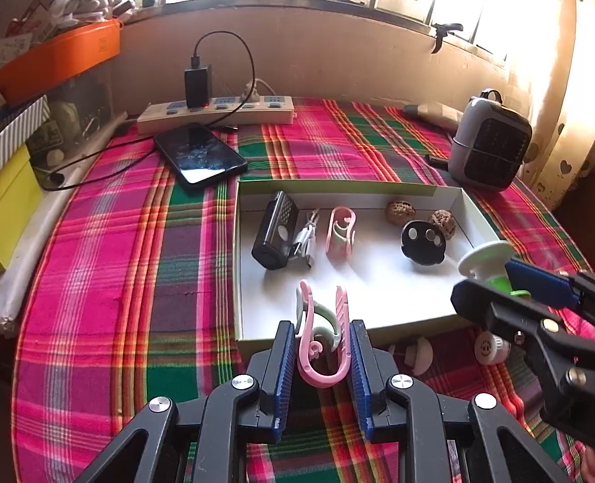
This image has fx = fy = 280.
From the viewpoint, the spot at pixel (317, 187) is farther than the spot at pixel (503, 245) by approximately 14 cm.
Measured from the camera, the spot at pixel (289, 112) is 40 cm away.
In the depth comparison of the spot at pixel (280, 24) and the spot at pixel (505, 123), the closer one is the spot at pixel (505, 123).
